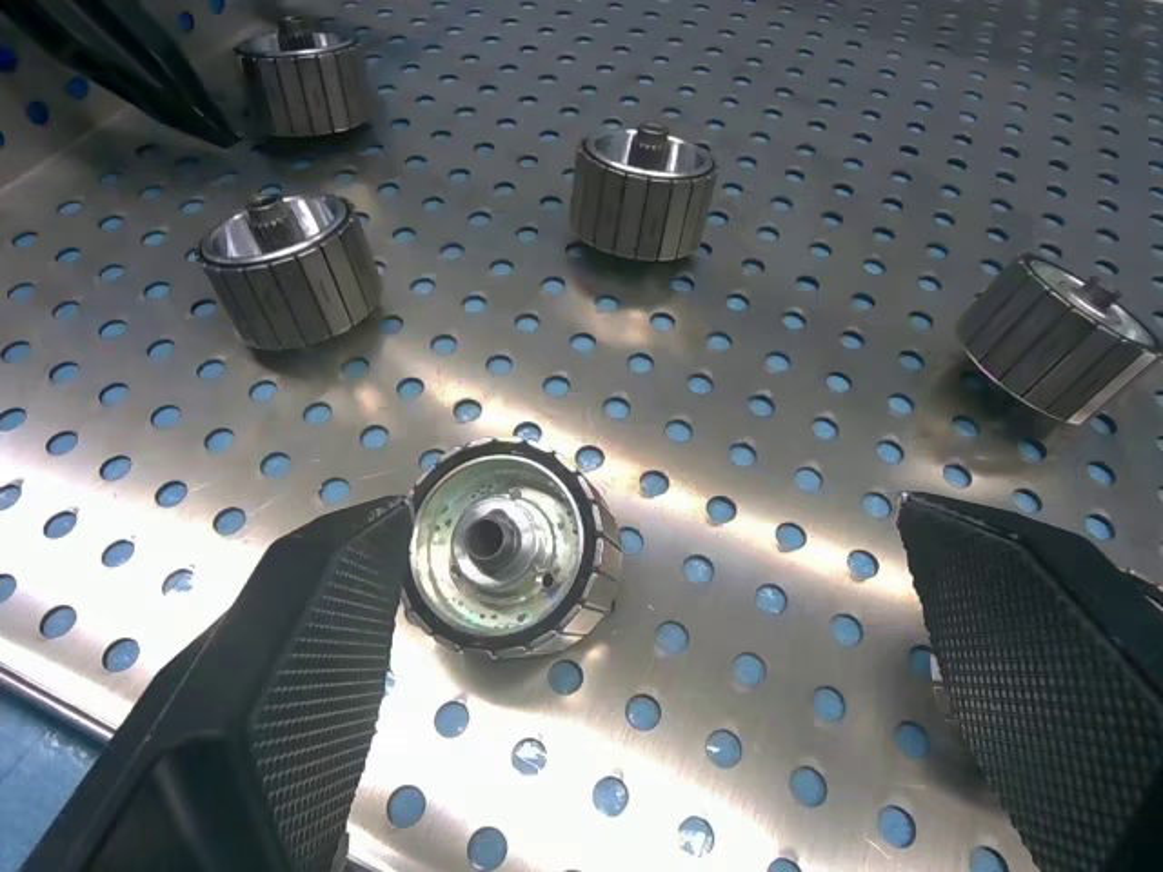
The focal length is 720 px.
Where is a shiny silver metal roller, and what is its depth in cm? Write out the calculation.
Pixel: (644, 182)
Edges: (574, 181), (709, 201)
Apparent span = sqrt((709 - 574)**2 + (201 - 181)**2) = 136 px
Real span ~ 3.7 cm
Distance from the camera = focal length * real span / apparent span = 720 * 3.7 / 136 = 19.6 cm
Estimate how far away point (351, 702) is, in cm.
7.8
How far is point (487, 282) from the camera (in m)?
0.20
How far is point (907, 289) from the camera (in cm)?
20.4
